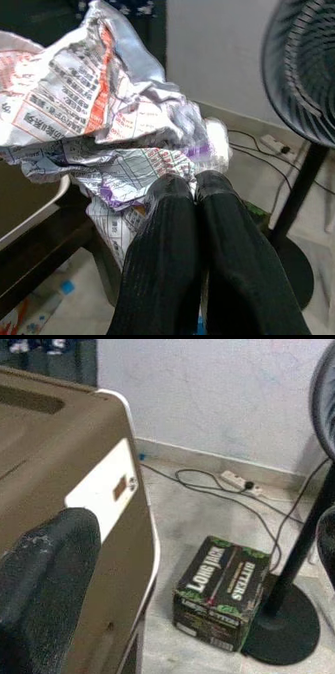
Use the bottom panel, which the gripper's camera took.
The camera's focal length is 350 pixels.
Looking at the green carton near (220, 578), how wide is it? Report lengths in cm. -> 20.2 cm.
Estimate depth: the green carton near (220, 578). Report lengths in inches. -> 35.2 in.
